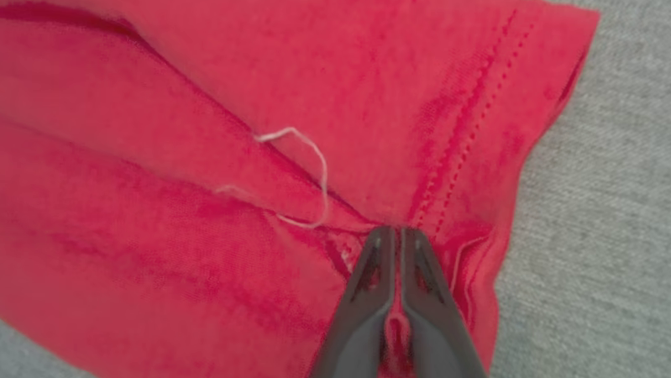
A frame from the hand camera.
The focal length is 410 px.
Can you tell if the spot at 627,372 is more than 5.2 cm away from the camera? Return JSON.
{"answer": true}

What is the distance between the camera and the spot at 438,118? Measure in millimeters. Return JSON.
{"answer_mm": 101}

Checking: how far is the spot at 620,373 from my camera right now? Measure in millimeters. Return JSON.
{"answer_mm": 85}

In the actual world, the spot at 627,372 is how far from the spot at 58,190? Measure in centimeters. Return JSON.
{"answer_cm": 16.9}

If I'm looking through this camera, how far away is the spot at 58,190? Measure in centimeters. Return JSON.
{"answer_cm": 14.1}

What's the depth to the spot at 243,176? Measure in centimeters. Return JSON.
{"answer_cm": 12.0}

